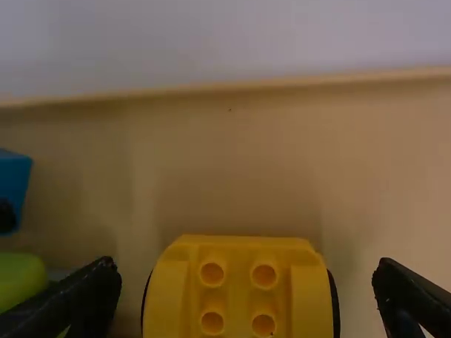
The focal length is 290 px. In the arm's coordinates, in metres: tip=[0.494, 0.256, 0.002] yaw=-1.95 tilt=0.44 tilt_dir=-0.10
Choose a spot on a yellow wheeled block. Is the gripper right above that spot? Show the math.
Yellow wheeled block: pixel (238, 295)
Where the gripper would land: (244, 274)
Offset right in the picture ≈ -0.001 m
Offset up in the picture ≈ -0.005 m
Picture right, in the arm's axes = (cos(yaw), sin(yaw)) = (cos(-1.95), sin(-1.95)) = (-0.370, -0.929)
Picture up, in the arm's axes = (-sin(yaw), cos(yaw)) = (0.929, -0.370)
Move = offset right × picture right + offset up × picture up = -0.001 × (-0.370, -0.929) + (-0.005) × (0.929, -0.370) = (-0.004, 0.003) m
Target = tip + move = (0.494, 0.256) + (-0.004, 0.003) = (0.490, 0.259) m
Distance to move = √((-0.004)² + 0.003²) = 0.005 m
Lined up (within 0.02 m)? 0.005 < 0.02, so yes
